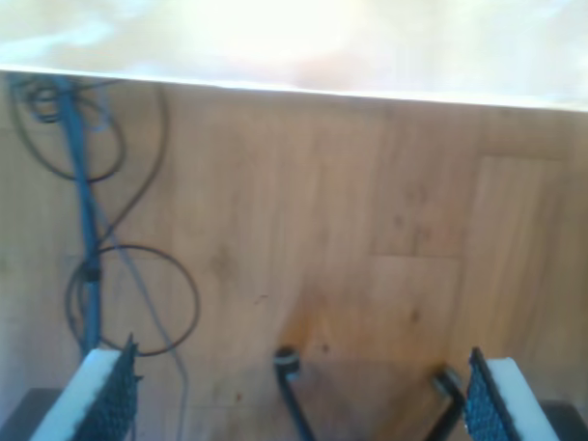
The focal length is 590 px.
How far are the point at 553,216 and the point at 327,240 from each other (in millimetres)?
159

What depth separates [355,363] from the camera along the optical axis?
0.425 m

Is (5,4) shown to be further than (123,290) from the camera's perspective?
No

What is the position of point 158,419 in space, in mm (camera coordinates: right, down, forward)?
(-95, 140, 419)

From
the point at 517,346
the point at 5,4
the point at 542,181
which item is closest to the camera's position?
the point at 5,4

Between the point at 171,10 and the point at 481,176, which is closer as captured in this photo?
the point at 171,10

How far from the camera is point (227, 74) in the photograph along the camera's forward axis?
328 millimetres

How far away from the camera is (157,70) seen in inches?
12.69

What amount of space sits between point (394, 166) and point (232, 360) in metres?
0.175

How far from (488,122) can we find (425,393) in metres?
0.203

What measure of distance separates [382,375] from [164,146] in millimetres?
225

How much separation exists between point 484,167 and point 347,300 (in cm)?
13.0

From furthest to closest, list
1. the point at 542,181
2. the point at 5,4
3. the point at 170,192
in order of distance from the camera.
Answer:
the point at 542,181 → the point at 170,192 → the point at 5,4

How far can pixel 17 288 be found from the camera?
38.4 cm

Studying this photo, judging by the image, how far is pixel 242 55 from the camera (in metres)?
0.326

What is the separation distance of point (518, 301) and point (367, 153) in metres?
0.160

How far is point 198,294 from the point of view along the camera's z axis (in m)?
0.396

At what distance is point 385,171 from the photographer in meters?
0.386

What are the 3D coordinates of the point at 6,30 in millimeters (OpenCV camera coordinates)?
(-147, -97, 304)

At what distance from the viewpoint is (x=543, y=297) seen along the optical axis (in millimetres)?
427

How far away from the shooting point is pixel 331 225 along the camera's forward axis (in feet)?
1.287

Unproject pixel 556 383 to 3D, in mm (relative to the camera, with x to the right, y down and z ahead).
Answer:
(201, 125, 451)

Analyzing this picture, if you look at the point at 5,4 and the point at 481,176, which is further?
the point at 481,176
